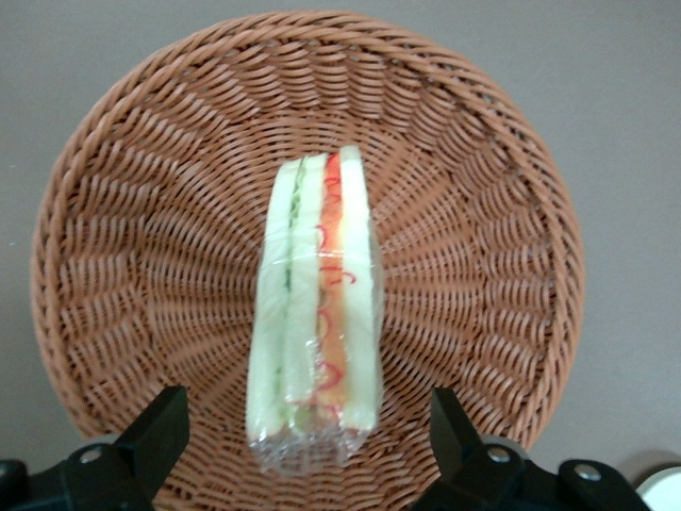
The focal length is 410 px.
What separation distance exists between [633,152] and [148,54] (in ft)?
1.021

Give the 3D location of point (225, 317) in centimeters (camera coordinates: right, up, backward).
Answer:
(-7.5, -3.6, -26.2)

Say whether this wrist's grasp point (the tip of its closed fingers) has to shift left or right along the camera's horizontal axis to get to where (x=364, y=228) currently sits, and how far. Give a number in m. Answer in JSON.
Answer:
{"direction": "right", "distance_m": 0.022}

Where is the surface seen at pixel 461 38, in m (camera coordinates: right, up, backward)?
(0.072, 0.137, -0.252)

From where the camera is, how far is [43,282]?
0.222 metres

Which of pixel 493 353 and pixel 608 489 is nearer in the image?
pixel 608 489

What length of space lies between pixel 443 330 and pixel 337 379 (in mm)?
122

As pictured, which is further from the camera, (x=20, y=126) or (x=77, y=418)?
(x=20, y=126)

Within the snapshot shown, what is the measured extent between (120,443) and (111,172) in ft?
0.533

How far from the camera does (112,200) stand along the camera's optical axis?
9.15 inches

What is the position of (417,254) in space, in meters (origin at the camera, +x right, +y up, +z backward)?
(0.045, 0.004, -0.252)

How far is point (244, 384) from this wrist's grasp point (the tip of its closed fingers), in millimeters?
120

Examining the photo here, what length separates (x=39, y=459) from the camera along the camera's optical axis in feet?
0.946

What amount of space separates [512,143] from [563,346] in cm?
10.9

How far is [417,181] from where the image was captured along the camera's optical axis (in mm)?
249

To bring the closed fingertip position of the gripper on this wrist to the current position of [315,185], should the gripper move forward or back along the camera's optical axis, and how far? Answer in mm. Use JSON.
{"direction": "forward", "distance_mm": 45}

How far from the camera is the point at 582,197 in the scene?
0.264 metres

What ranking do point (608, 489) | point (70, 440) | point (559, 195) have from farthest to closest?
point (70, 440), point (559, 195), point (608, 489)

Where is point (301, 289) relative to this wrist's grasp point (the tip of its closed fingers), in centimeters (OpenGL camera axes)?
(-0.5, 4.1, -0.9)

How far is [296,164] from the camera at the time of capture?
225mm

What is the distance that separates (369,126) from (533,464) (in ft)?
0.646

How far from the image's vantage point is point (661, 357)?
0.907 feet

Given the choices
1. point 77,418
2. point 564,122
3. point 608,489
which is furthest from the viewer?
point 564,122

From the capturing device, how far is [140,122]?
0.216 metres

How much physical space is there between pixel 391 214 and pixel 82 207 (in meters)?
0.172

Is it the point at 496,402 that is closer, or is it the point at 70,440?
the point at 496,402

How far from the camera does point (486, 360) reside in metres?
0.252
